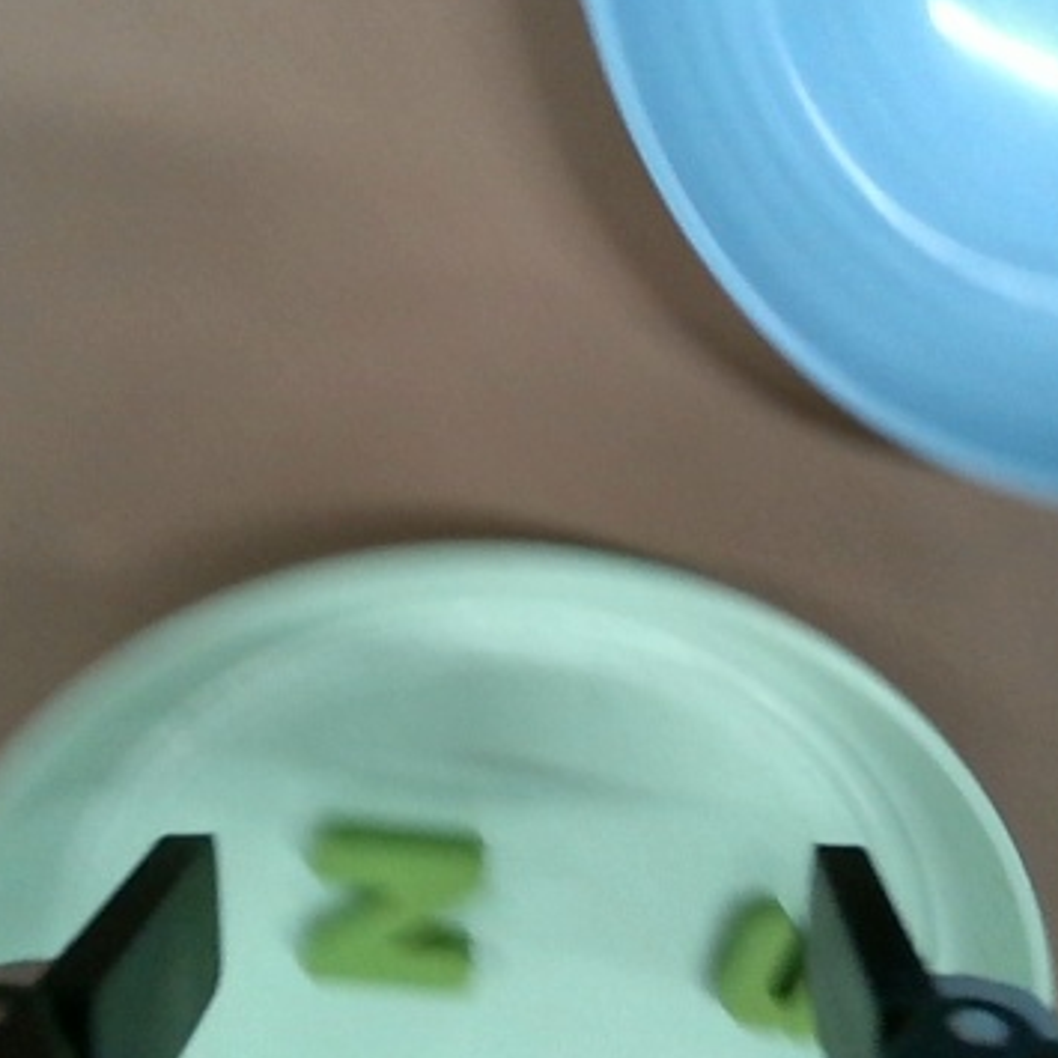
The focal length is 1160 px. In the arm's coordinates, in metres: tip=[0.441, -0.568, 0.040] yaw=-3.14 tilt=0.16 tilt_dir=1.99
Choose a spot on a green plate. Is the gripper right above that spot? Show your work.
Green plate: at (582, 758)
Spot straight below the gripper: (513, 779)
Offset right in the picture ≈ 0.012 m
Offset up in the picture ≈ 0.003 m
Picture right, in the arm's axes = (cos(yaw), sin(yaw)) = (cos(-3.14), sin(-3.14)) = (-1.000, -0.002)
Picture up, in the arm's axes = (-sin(yaw), cos(yaw)) = (0.002, -1.000)
Move = offset right × picture right + offset up × picture up = 0.012 × (-1.000, -0.002) + 0.003 × (0.002, -1.000) = (-0.012, -0.003) m
New position = tip + move = (0.441, -0.568) + (-0.012, -0.003) = (0.429, -0.571) m
Length of the move = √((-0.012)² + (-0.003)²) = 0.012 m
Lined up (within 0.02 m)? 0.012 < 0.02, so yes
